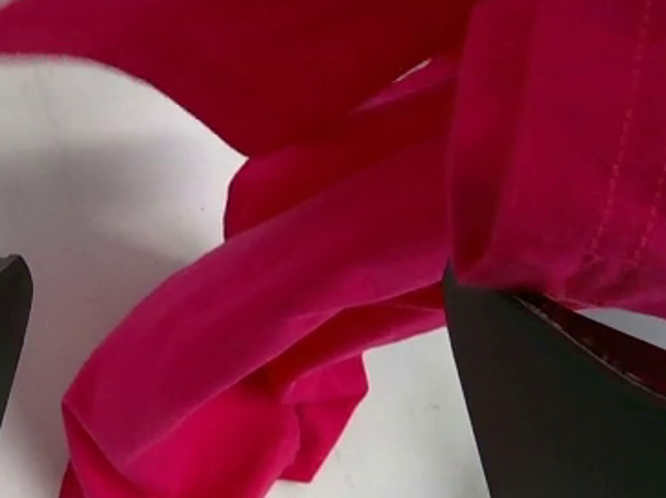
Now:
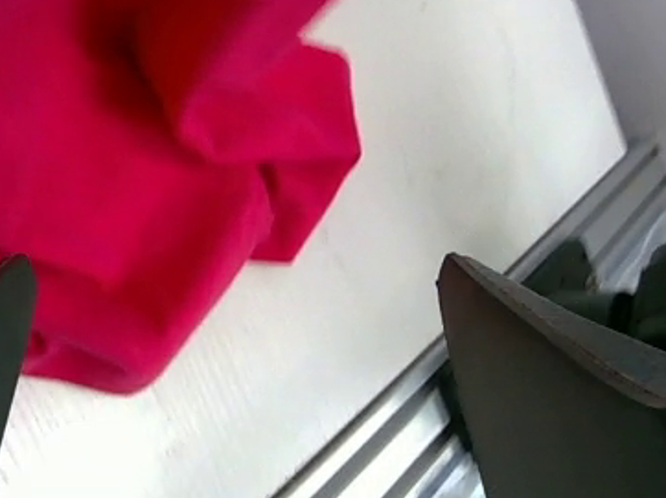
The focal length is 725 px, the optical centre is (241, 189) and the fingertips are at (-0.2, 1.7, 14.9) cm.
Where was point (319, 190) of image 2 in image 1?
[334, 421]
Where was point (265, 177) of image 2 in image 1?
[298, 413]
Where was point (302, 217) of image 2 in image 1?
[321, 443]
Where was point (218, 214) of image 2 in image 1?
[265, 442]
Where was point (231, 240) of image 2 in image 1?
[269, 463]
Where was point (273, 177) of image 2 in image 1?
[301, 412]
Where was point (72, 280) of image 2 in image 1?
[145, 492]
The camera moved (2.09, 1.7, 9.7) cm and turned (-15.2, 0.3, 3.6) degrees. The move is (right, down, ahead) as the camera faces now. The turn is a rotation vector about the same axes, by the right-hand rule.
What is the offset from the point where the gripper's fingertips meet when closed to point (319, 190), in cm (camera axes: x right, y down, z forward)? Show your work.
In image 1: (334, 421)
Lens distortion: small, but the parallax is too slight for a reliable depth
Depth by eye ≈ 36.0 cm
Right of the camera = (x − centre x) × depth ÷ focal length = (319 − 241) × 36.0 ÷ 725 = 3.9 cm
Down from the camera = (y − centre y) × depth ÷ focal length = (190 − 189) × 36.0 ÷ 725 = 0.0 cm
Offset = (right, down, depth) − fingertips = (3.9, 0.0, 36.0) − (-0.2, 1.7, 14.9) = (4.1, -1.7, 21.1) cm
Between the fingers? no
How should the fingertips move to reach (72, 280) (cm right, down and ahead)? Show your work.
In image 1: (145, 492)
Lens distortion: small
With the camera's turn undone = (145, 492) rotated by (15.2, -0.3, -3.6) degrees = (160, 289)
Parallax in x = 160 − 72 = 88 px
Pixels from centre = 160 − 241 = -81 px
Depth = (focal length × move right − pixels from centre × move ahead) ÷ parallax = (725 × 2.09 − (-81) × 9.7) ÷ 88 = (1515.25 − (-785.7)) ÷ 88 = 2300.95 ÷ 88 = 26.1 cm
Right of the camera = (x − centre x) × depth ÷ focal length = (72 − 241) × 26.1 ÷ 725 = -6.1 cm
Down from the camera = (y − centre y) × depth ÷ focal length = (280 − 189) × 26.1 ÷ 725 = 3.3 cm
Offset = (right, down, depth) − fingertips = (-6.1, 3.3, 26.1) − (-0.2, 1.7, 14.9) = (-5.9, 1.6, 11.2) cm
Between the fingers? no
